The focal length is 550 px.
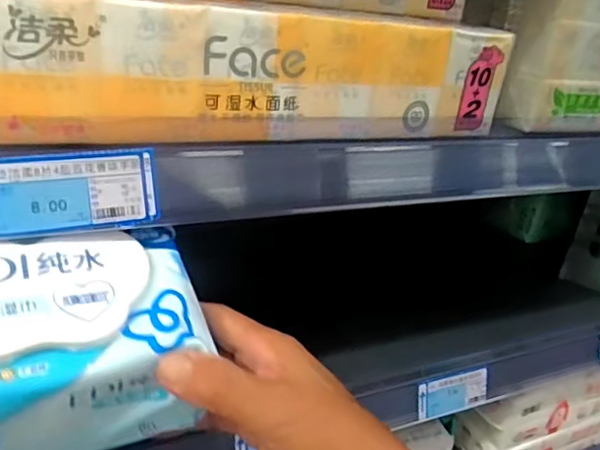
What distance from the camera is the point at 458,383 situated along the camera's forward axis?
52.3cm

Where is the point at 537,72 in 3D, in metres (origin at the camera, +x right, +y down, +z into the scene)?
(0.180, -0.116, 0.410)

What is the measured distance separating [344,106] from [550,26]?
0.177 metres

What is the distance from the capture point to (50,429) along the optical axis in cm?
26.6

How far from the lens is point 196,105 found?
301 millimetres

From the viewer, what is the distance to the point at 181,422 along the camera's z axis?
0.308 metres

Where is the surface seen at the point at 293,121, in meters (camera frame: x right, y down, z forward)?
(-0.004, -0.062, 0.328)

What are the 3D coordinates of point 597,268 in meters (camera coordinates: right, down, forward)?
(0.377, 0.055, 0.683)

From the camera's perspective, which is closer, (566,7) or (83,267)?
(83,267)

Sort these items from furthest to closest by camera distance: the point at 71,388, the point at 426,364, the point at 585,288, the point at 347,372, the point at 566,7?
the point at 347,372
the point at 426,364
the point at 585,288
the point at 566,7
the point at 71,388

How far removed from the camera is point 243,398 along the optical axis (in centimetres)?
26.4

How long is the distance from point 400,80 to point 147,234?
182mm

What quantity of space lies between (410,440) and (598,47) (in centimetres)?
43.3

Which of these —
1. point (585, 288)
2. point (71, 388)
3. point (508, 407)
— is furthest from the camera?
point (585, 288)

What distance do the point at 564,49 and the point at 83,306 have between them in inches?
14.47

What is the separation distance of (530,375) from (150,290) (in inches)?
23.50

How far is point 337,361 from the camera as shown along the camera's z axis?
1114 millimetres

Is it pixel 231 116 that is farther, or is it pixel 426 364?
pixel 426 364

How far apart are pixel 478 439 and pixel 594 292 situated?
0.794 ft

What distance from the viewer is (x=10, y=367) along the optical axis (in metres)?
0.241

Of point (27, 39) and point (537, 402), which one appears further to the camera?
point (537, 402)

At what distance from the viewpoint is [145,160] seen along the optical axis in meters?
0.298

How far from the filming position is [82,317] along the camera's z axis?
0.858 ft
